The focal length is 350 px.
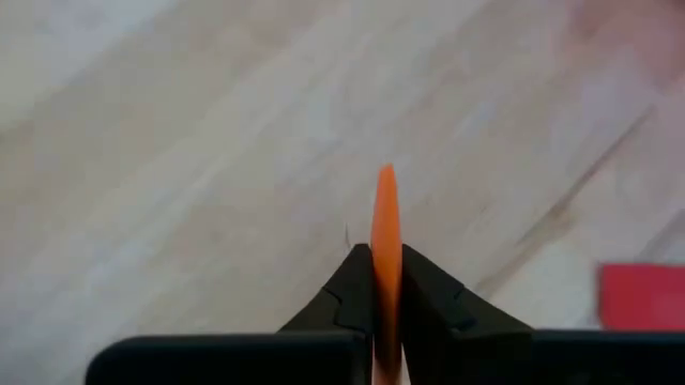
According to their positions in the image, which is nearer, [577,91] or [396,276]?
[396,276]

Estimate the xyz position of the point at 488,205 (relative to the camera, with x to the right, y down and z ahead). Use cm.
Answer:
(6.6, 0.5, 15.9)

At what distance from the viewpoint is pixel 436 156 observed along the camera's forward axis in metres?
0.16

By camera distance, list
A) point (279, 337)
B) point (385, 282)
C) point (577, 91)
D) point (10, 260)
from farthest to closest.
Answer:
1. point (577, 91)
2. point (10, 260)
3. point (385, 282)
4. point (279, 337)

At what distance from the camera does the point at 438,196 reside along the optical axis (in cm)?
15.6

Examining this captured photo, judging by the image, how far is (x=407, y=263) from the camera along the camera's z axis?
89 millimetres

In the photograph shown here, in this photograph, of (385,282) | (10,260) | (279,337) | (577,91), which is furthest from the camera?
(577,91)

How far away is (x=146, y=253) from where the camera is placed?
14.1cm

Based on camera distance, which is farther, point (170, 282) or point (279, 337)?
point (170, 282)

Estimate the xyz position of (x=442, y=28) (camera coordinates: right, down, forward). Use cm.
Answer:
(4.5, -7.8, 16.0)

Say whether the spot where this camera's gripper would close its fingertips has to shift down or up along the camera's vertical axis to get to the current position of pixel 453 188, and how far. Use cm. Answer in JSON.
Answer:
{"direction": "up", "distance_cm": 2.2}

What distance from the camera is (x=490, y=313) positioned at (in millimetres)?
63

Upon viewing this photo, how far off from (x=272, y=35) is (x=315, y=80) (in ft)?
0.09

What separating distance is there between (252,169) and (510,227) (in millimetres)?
119

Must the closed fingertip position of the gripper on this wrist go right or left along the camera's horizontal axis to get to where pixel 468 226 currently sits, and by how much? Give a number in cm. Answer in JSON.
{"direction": "right", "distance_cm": 4.6}

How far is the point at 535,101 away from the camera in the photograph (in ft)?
0.54

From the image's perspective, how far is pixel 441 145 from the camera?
0.16m

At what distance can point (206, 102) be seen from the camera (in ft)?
0.48

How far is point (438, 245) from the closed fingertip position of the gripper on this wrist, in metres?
0.06

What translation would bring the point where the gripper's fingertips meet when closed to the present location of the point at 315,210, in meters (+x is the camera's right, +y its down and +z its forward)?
(-0.023, -0.013, 0.040)

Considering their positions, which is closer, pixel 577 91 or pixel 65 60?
pixel 65 60

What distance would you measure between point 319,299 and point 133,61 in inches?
5.36

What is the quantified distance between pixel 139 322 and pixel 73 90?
0.326ft

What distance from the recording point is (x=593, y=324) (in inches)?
6.35

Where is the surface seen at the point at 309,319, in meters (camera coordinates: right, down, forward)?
(-0.006, 0.022, 0.062)

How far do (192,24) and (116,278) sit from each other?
111mm

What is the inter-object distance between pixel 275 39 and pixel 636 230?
0.19 meters
